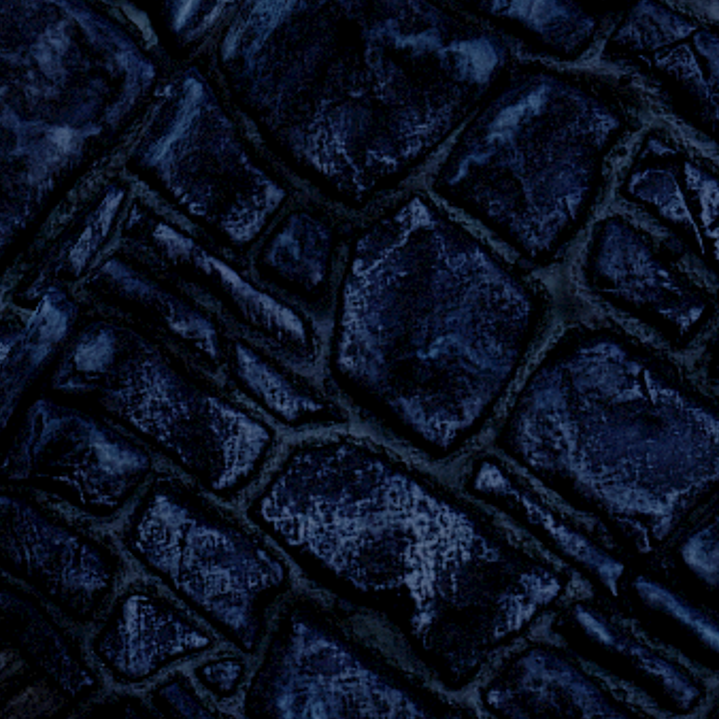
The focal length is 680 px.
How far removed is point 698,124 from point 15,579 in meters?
3.26

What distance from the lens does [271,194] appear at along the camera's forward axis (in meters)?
2.78

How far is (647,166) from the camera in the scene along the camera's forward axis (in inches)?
111

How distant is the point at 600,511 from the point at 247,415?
4.57 feet

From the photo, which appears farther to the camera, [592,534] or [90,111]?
[592,534]

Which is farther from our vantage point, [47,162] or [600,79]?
[600,79]

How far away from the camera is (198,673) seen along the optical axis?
8.95 feet

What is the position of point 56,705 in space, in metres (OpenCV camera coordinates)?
(-1.21, 1.39, 2.47)

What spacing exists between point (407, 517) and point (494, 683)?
27.9 inches

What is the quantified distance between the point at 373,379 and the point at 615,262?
0.99 meters

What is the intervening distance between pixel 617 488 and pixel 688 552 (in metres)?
0.32

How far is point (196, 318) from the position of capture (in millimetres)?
2771

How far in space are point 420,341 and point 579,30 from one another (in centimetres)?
130

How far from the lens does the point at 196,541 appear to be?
276 centimetres

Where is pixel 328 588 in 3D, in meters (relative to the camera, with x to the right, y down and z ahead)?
(-0.14, 0.94, 2.74)

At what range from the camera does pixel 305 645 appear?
273 cm

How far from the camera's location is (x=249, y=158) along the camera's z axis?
8.85 feet

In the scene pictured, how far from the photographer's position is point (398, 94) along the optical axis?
2.86 m

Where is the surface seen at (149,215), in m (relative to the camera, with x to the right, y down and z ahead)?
(-0.78, -0.53, 2.45)

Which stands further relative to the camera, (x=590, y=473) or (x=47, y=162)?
(x=590, y=473)

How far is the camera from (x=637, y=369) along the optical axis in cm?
277
